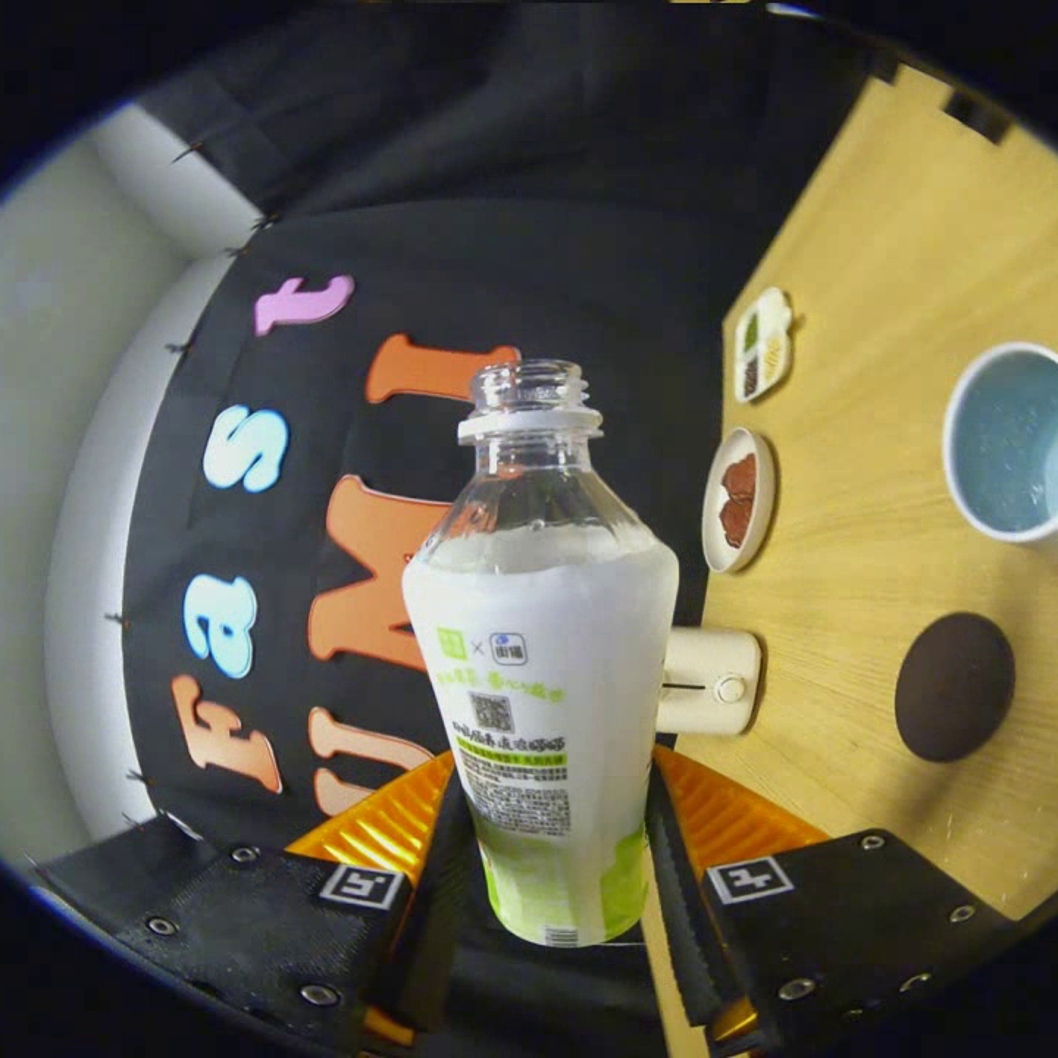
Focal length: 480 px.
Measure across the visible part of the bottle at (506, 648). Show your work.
True size ≈ 5.1 cm
Edge pixels: (417, 639), (663, 664)
Apparent size = √((663 - 417)² + (664 - 639)²) = 247 px
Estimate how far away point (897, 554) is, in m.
0.256
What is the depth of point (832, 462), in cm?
36.6
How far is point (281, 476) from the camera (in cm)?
80.2
